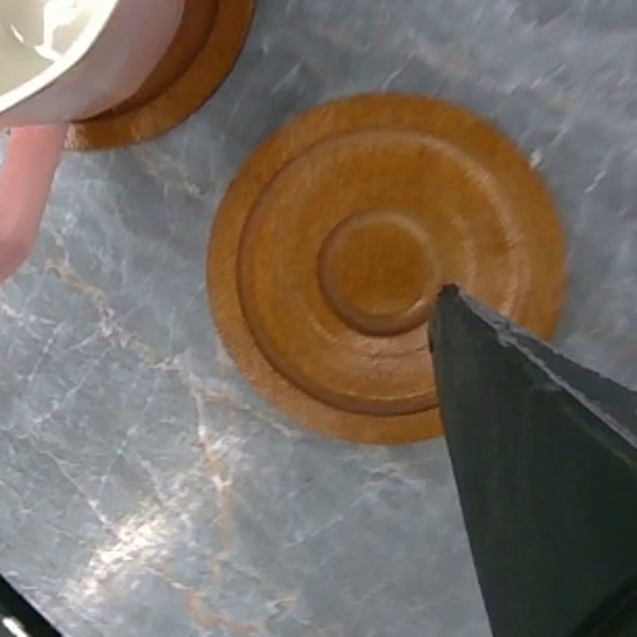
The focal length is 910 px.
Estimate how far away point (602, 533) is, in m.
0.084
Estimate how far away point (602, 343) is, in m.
0.285
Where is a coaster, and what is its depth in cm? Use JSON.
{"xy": [387, 203], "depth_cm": 27.9}
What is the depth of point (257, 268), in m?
0.283
